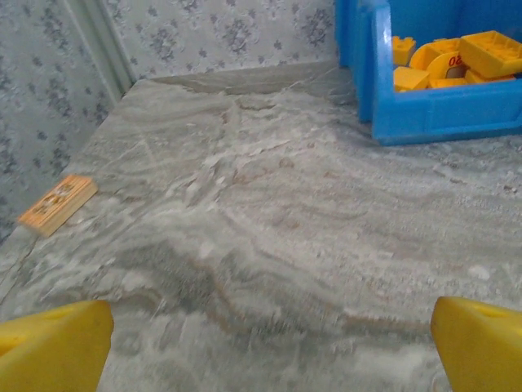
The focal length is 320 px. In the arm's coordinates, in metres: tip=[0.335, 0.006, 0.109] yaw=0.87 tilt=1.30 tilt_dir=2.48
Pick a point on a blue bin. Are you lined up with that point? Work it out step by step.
Blue bin: at (477, 110)
Where the gripper would land, going straight down: below the picture
Offset right in the picture ≈ 0.156 m
Offset up in the picture ≈ 0.181 m
Picture right, in the arm's axes = (cos(yaw), sin(yaw)) = (cos(0.87), sin(0.87)) = (0.645, 0.764)
Picture up, in the arm's axes = (-sin(yaw), cos(yaw)) = (-0.764, 0.645)
Move = offset right × picture right + offset up × picture up = 0.156 × (0.645, 0.764) + 0.181 × (-0.764, 0.645) = (-0.038, 0.236) m
Goal = tip + move = (0.335, 0.006) + (-0.038, 0.236) = (0.297, 0.242) m
Length of the move = √((-0.038)² + 0.236²) = 0.239 m
Lined up (within 0.02 m)? 0.239 ≥ 0.02, so no
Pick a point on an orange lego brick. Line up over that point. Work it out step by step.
Orange lego brick: at (50, 212)
Where the gripper would land, going straight down: below the picture
Offset right in the picture ≈ -0.193 m
Offset up in the picture ≈ 0.141 m
Picture right, in the arm's axes = (cos(yaw), sin(yaw)) = (cos(0.87), sin(0.87)) = (0.645, 0.764)
Picture up, in the arm's axes = (-sin(yaw), cos(yaw)) = (-0.764, 0.645)
Move = offset right × picture right + offset up × picture up = -0.193 × (0.645, 0.764) + 0.141 × (-0.764, 0.645) = (-0.232, -0.057) m
Goal = tip + move = (0.335, 0.006) + (-0.232, -0.057) = (0.103, -0.051) m
Length of the move = √((-0.232)² + (-0.057)²) = 0.239 m
Lined up already (within 0.02 m)? 0.239 ≥ 0.02, so no
